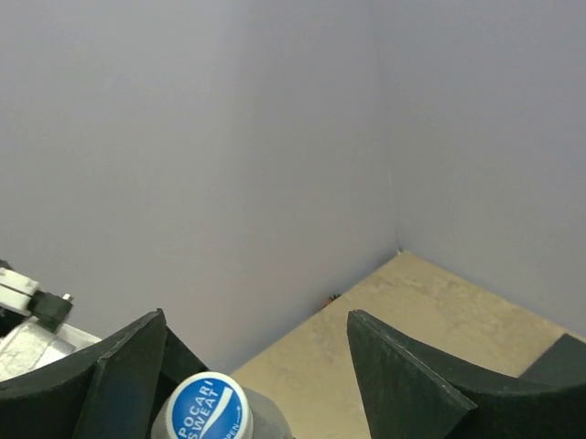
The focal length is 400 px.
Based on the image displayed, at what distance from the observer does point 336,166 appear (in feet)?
2.617

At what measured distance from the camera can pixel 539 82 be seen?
0.574 meters

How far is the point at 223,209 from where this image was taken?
2.254 feet

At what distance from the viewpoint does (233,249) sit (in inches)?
28.49

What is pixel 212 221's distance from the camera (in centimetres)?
68.3

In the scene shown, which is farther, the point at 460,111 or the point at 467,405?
the point at 460,111

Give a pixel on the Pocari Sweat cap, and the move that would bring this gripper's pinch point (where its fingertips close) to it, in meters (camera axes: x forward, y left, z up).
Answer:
(208, 408), offset (-0.011, 0.016, -0.028)

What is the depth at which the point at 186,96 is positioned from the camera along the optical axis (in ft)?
1.947

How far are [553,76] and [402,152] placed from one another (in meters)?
0.308

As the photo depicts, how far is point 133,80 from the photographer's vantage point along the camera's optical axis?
545 millimetres

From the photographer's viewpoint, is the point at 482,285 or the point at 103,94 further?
the point at 482,285

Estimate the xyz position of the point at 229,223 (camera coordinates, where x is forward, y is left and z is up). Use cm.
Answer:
(70.1, 11.5, -0.7)

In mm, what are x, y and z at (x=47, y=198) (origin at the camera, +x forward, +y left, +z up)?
(528, 344, 29)

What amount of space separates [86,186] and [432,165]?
0.616m

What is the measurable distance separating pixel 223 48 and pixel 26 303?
530 mm

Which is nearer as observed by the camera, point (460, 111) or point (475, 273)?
point (460, 111)

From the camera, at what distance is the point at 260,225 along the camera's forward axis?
2.428ft

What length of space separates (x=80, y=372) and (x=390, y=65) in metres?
0.786
